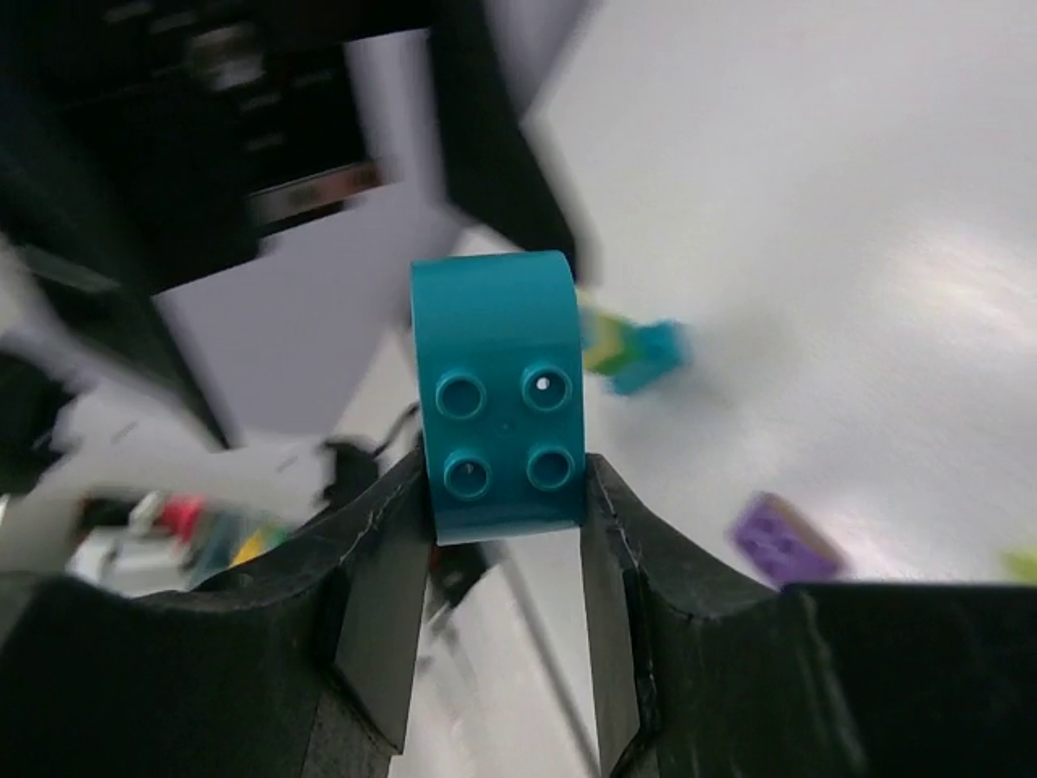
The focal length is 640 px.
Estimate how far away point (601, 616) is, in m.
0.094
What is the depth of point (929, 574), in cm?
29.8
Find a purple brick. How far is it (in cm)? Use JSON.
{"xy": [786, 550], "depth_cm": 34.7}
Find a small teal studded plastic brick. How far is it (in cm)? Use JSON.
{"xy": [495, 316], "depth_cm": 12.2}
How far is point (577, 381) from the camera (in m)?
0.125
